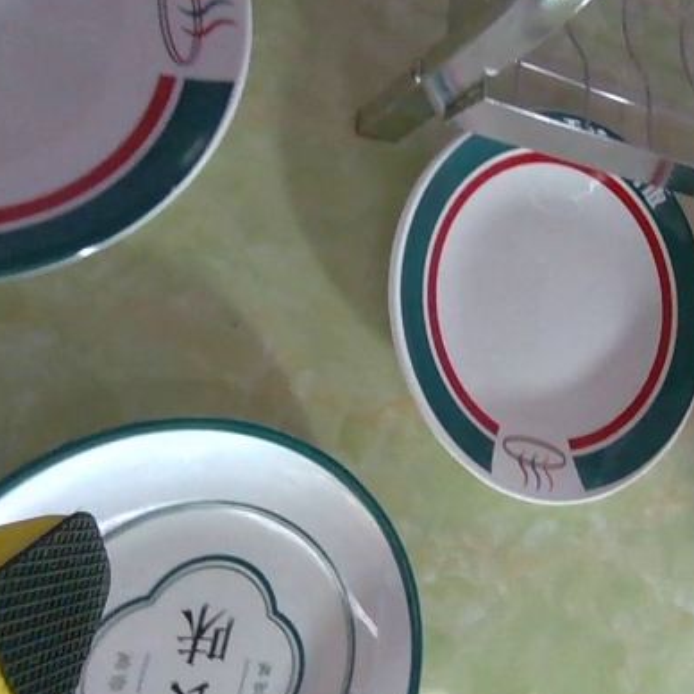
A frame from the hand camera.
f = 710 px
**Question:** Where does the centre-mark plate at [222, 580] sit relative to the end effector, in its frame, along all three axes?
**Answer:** The centre-mark plate at [222, 580] is 7.9 centimeters to the left, 14.1 centimeters down and 9.9 centimeters forward.

